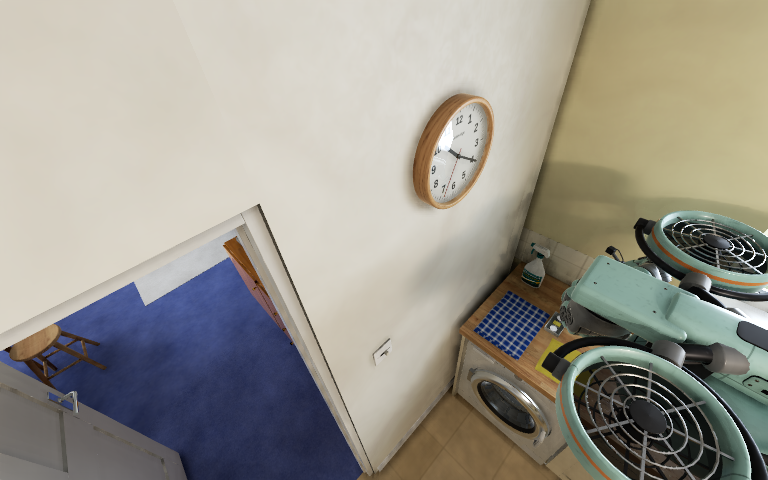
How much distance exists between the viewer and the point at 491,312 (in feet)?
5.239

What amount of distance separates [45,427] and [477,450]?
6.927 ft

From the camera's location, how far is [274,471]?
1931 millimetres

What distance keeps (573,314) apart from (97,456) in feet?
6.371

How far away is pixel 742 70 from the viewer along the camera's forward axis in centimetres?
88.7

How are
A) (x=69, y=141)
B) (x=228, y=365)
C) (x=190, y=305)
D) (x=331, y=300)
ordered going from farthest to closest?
(x=190, y=305) > (x=228, y=365) > (x=331, y=300) > (x=69, y=141)

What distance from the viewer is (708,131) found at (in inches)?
39.38

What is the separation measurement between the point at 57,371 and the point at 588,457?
12.223ft

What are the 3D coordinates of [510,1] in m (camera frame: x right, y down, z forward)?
(0.303, -0.571, 0.742)

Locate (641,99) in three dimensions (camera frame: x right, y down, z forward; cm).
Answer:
(89.7, -48.9, 107.8)

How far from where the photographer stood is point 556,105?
4.103 ft

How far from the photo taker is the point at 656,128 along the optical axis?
3.574 feet

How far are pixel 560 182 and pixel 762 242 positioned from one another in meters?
0.754

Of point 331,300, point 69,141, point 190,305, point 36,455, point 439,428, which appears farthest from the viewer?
point 190,305

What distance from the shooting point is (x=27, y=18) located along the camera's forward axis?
0.900 feet

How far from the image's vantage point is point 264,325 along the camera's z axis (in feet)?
8.938

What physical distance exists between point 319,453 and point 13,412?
4.826 ft

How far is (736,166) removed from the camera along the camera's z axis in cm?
99.5

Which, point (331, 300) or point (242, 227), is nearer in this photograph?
point (242, 227)

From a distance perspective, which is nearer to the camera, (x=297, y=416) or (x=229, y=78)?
(x=229, y=78)

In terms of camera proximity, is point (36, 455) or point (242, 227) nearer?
point (242, 227)

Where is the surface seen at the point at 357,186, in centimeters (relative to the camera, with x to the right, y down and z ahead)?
(-5.6, -11.4, 66.0)

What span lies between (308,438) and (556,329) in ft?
5.554
